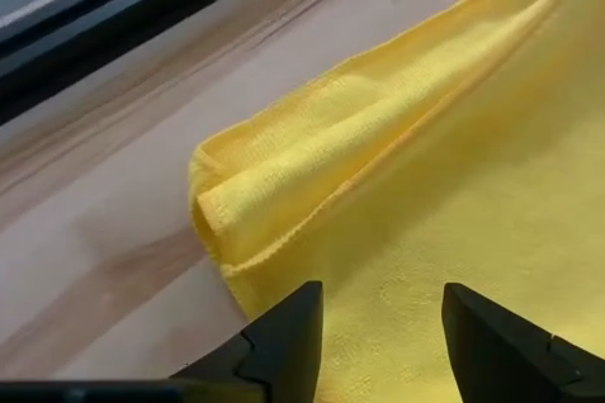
1. By how much should the gripper move forward to bring its tips level with the yellow microfiber cloth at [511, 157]?
9.2 centimetres.
2. Compute the lateral displacement of the yellow microfiber cloth from the center of the fingertips.
Right 6.2 centimetres.
